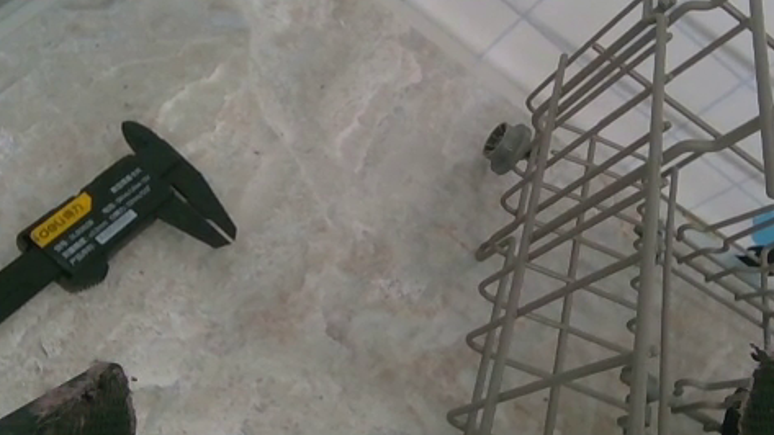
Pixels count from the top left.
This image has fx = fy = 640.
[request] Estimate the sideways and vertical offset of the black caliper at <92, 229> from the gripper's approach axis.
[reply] 14.6 centimeters to the left, 7.2 centimeters down
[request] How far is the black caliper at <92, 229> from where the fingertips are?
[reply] approx. 22.7 centimeters
